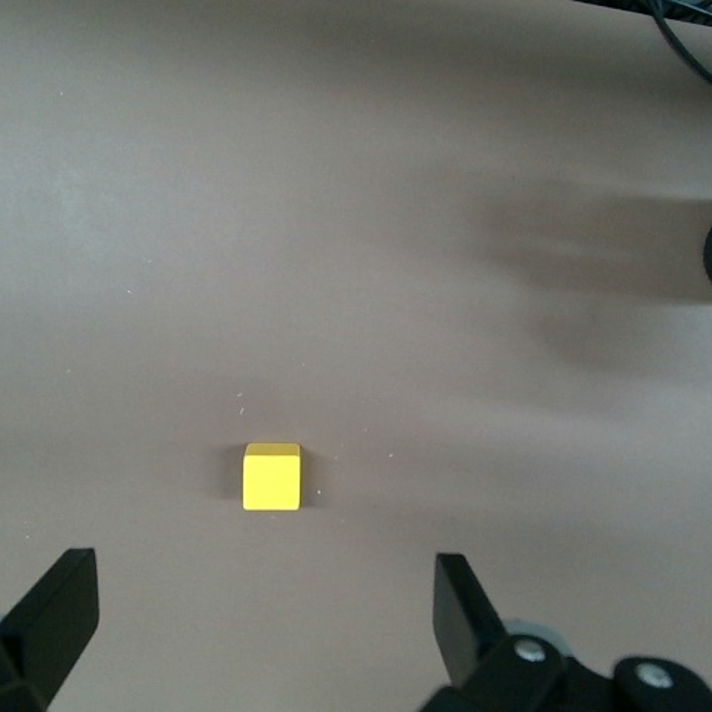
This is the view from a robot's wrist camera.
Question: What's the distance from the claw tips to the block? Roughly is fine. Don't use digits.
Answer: Thirty-four centimetres

